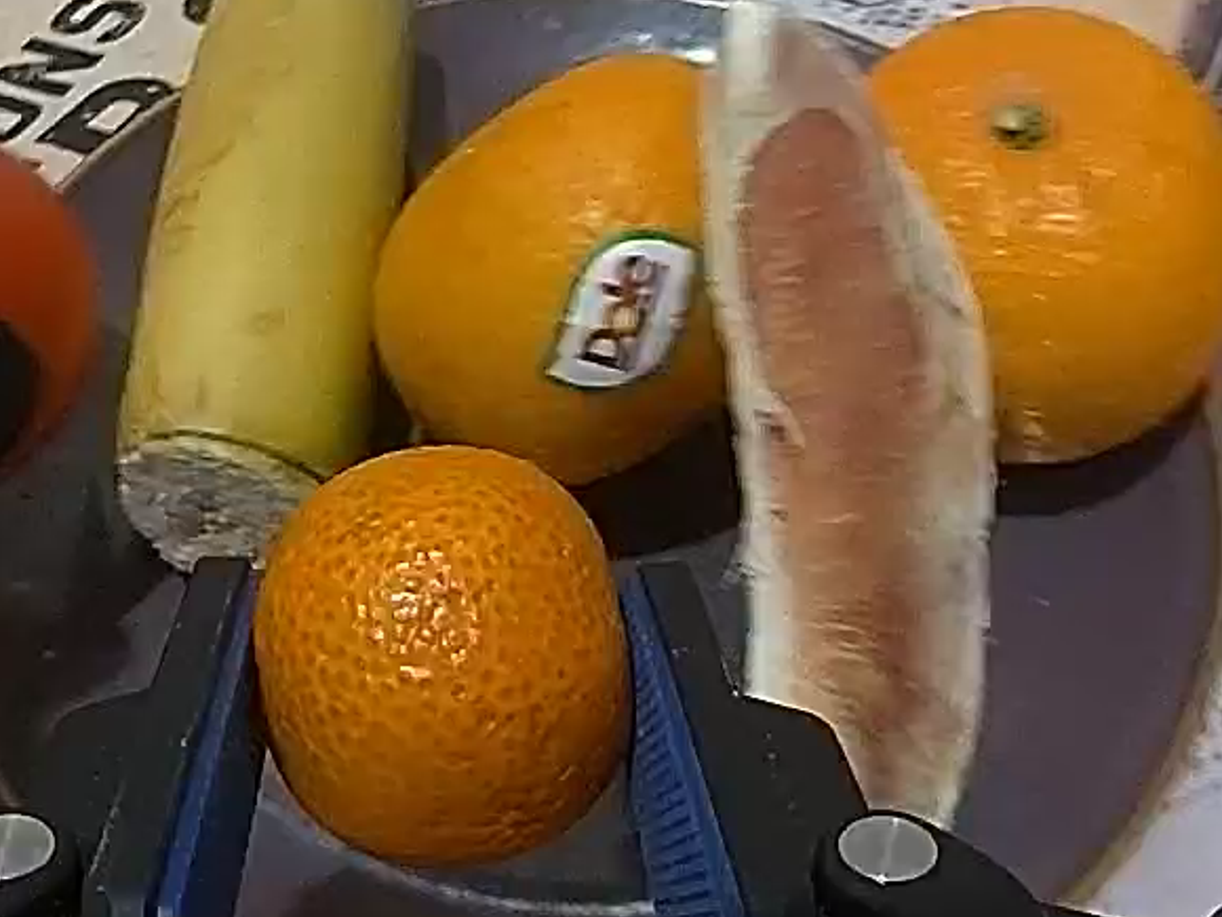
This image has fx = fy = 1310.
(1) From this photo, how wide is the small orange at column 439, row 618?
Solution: 3 cm wide.
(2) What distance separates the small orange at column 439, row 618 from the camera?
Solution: About 10 cm.
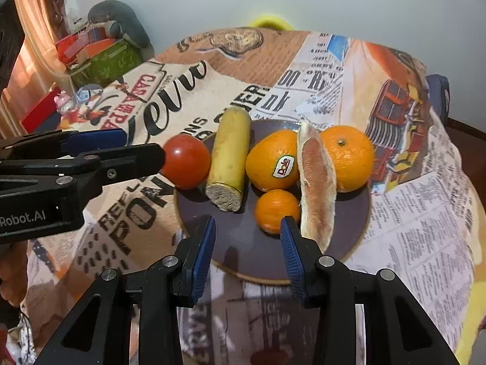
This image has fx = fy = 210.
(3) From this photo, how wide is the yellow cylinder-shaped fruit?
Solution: 3 cm wide.
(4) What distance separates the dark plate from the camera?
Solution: About 16 cm.
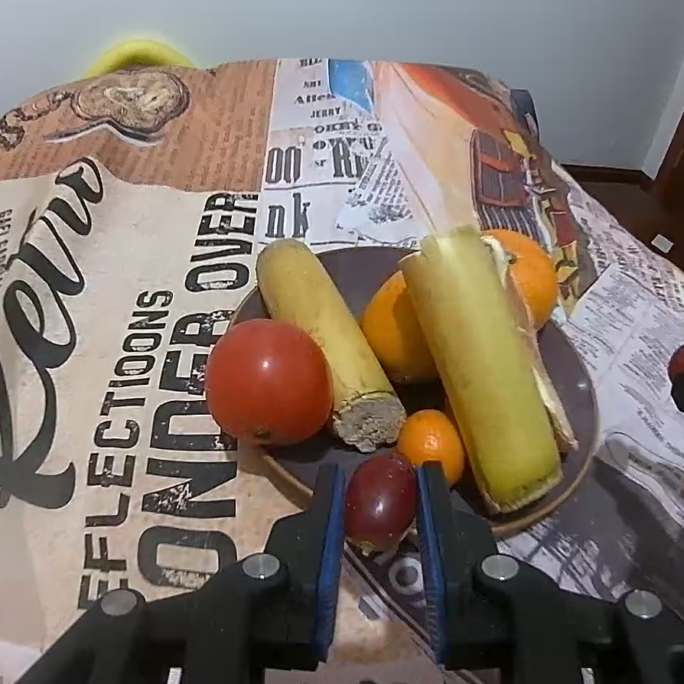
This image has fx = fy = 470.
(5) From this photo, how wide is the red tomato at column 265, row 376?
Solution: 5 cm wide.
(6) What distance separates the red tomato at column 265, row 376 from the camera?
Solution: About 16 cm.
